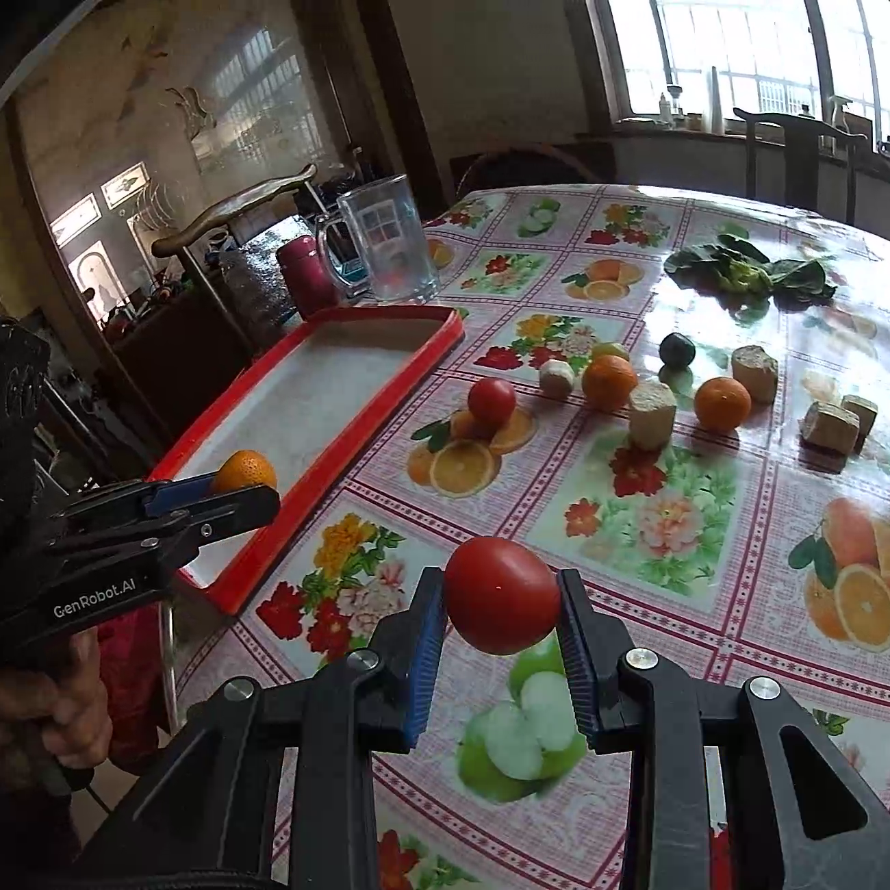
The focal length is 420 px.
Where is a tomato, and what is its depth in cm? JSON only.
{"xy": [500, 593], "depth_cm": 10.3}
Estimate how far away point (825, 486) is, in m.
0.191
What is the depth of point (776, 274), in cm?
32.5
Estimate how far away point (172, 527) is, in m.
0.117
